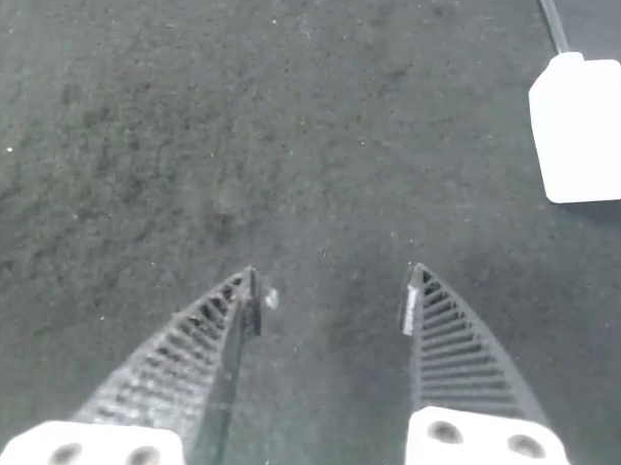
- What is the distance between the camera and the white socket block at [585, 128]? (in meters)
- About 0.160 m
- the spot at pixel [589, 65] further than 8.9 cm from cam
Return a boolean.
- True
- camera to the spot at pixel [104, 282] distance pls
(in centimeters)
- About 17.3 cm
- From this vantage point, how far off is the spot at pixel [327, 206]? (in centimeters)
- About 17.6 cm
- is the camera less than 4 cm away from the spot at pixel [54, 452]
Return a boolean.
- False
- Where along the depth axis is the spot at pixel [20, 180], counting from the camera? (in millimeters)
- About 188 mm
